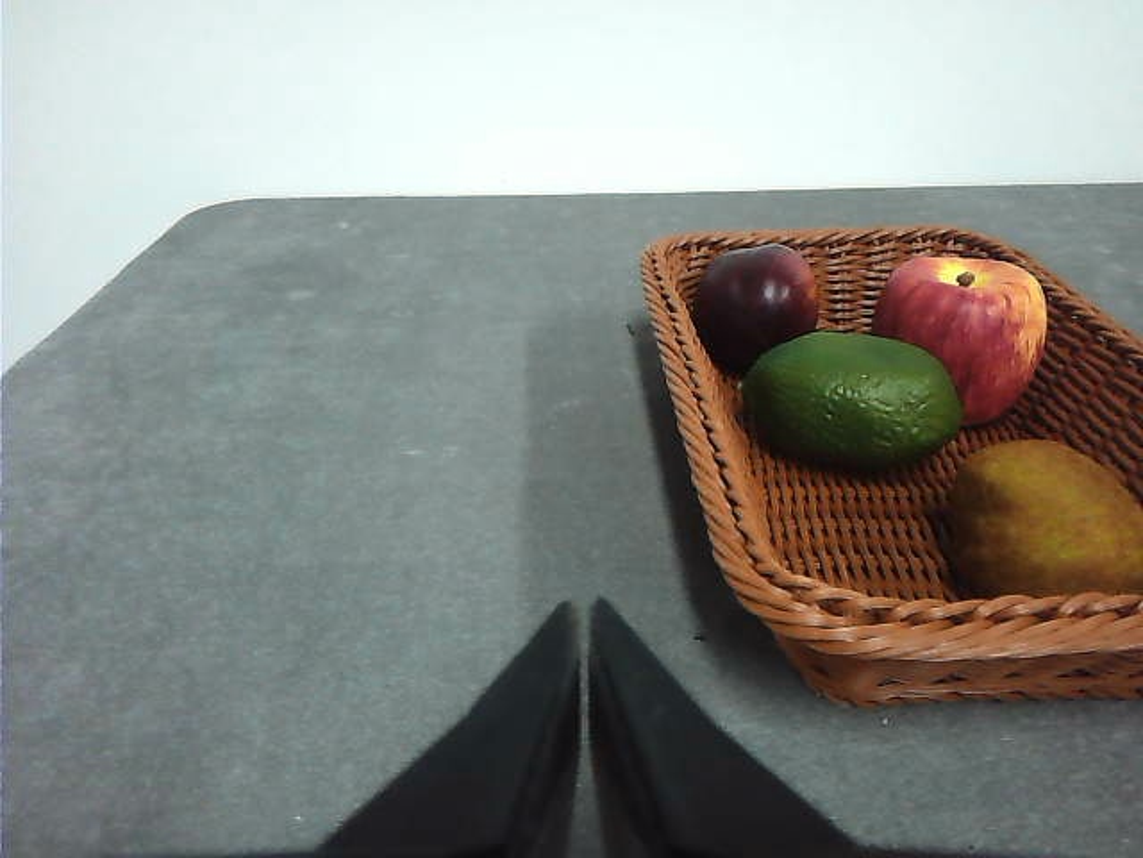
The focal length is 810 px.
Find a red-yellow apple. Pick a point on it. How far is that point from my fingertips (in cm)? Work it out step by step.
Where the fingertips would meet: at (591, 625), depth ~ 12.3 cm
Red-yellow apple: at (974, 311), depth ~ 33.2 cm
Forward = object depth - fingertip depth = 33.2 - 12.3 = 20.9 cm
Right of the fingertips ~ 15.8 cm
Down from the fingertips ~ -7.8 cm
Straight-line distance = sqrt(forward**2 + right**2 + down**2) = sqrt(20.9**2 + 15.8**2 + (-7.8)**2) = 27.3 cm
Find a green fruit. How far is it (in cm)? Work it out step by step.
Pixel: (850, 401)
Edge pixels: (743, 385), (960, 415)
Apparent size = sqrt((960 - 743)**2 + (415 - 385)**2) = 219 px
True size ~ 8.5 cm
Distance from the camera = focal length * true size / apparent size = 810 * 8.5 / 219 = 31.4 cm
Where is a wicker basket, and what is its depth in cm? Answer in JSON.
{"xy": [831, 555], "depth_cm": 29.7}
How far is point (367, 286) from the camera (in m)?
0.525
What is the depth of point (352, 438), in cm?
37.6
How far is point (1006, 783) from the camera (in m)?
0.231
